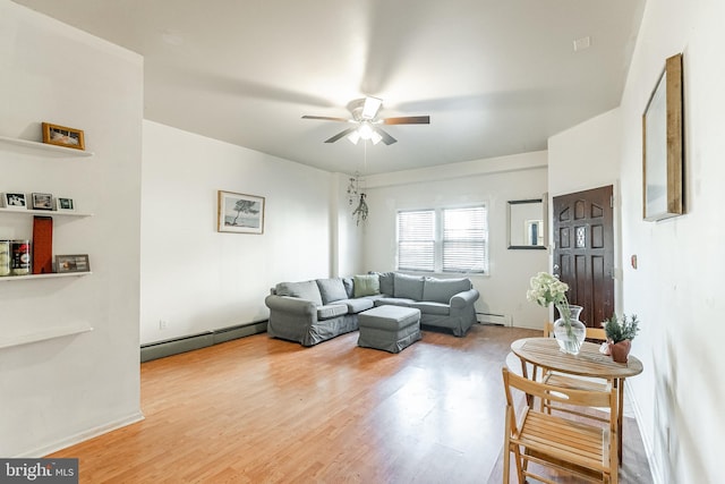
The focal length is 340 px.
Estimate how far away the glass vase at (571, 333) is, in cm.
213.5
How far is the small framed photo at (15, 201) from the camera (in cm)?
212.5
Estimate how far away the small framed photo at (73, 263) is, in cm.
236.9
